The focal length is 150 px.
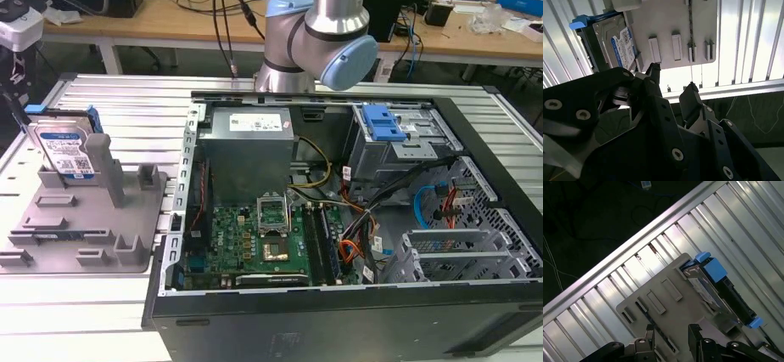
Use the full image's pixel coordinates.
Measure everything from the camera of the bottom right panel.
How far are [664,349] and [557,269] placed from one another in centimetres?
120.3

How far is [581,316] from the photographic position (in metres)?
0.342

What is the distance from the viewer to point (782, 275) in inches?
13.84

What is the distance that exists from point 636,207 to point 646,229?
3.139 feet

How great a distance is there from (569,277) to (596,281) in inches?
39.92

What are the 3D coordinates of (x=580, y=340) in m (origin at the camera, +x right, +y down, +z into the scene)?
(-0.188, 0.155, 0.339)

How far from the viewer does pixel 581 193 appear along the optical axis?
3.844ft

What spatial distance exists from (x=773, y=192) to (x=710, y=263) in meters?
0.319

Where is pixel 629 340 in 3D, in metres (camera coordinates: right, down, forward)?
(-0.076, 0.153, 0.342)

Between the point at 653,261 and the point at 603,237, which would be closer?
the point at 653,261

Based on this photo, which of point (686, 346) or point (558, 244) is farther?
point (558, 244)

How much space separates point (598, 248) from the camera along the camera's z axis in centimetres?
118.5

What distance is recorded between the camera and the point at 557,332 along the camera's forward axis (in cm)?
33.9

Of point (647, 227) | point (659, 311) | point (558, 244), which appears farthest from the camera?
point (558, 244)

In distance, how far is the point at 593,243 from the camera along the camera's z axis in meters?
1.183

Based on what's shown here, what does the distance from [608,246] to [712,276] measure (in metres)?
1.133

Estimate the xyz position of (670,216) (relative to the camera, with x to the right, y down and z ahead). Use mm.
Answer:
(19, -136, 358)

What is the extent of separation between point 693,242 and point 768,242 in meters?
0.179

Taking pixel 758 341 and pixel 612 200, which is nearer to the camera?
pixel 758 341

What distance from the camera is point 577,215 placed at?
46.25 inches

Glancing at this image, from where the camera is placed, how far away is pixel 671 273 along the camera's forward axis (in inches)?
13.34

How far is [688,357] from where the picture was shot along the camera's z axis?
1.094ft

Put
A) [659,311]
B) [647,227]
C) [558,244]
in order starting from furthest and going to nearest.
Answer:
[558,244] → [647,227] → [659,311]
